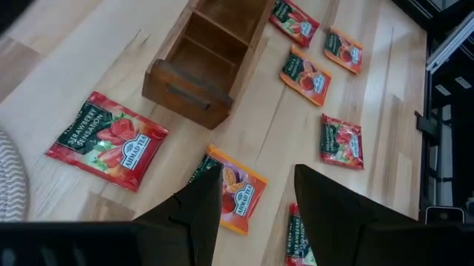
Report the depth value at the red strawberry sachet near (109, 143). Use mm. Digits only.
206

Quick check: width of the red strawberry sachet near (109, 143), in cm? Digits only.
7.0

